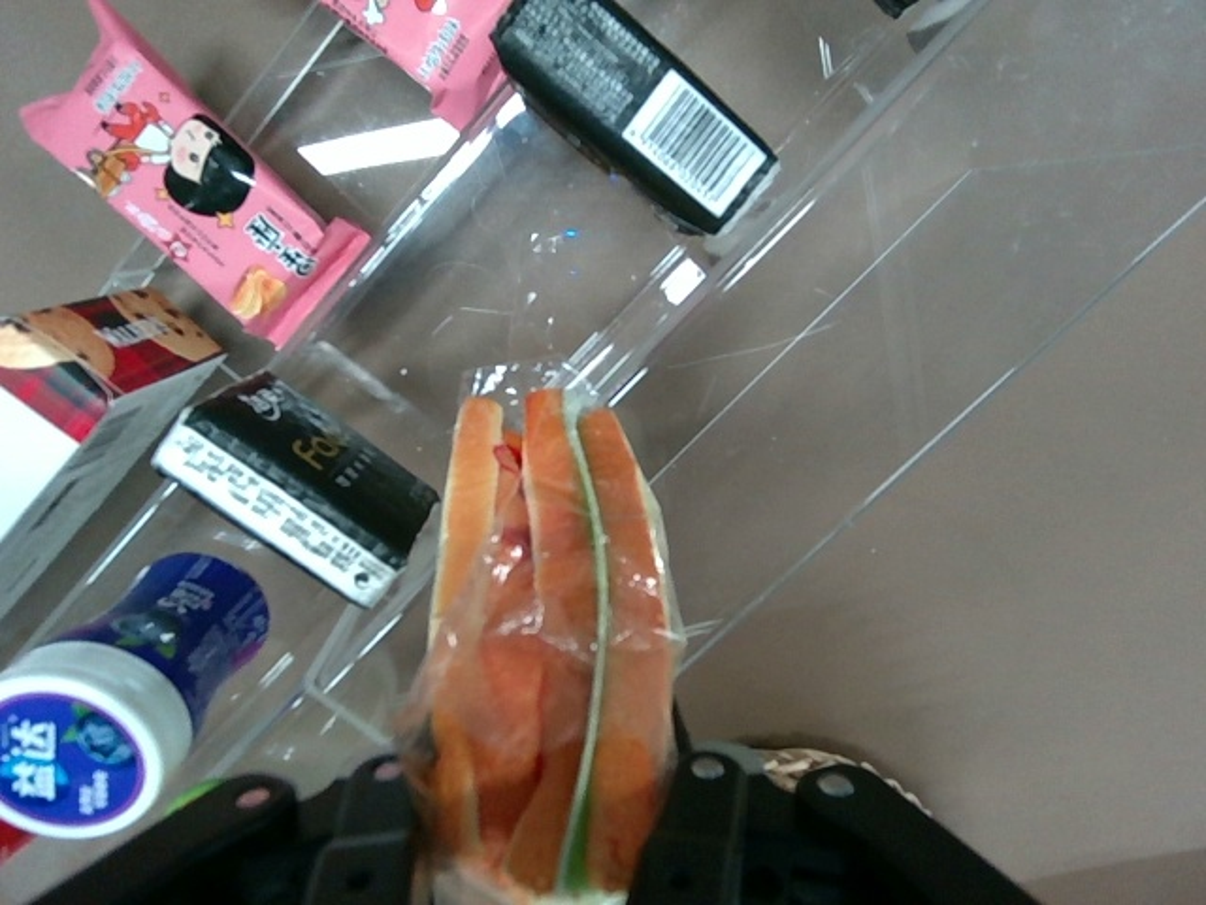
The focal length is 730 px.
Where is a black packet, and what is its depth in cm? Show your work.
Location: (257, 451)
Edges: (194, 407), (408, 556)
Span in the image = √((408 - 194)² + (556 - 407)²) = 261 px
Real span ≈ 7.2 cm
Distance = focal length · real span / span in the image = 730 · 7.2 / 261 = 20.1 cm
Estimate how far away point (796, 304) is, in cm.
33.4
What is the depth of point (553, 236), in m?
0.323
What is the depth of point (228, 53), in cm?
30.0
